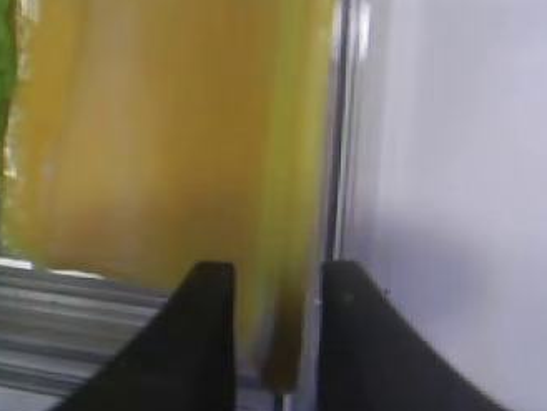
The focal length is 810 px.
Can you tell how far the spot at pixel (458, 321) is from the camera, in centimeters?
Close to 18.7 cm.
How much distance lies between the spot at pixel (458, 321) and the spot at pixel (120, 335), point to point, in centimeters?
The distance is about 8.4 cm.
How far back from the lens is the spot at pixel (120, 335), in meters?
Roughly 0.209 m.
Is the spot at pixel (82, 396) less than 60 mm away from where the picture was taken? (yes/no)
No
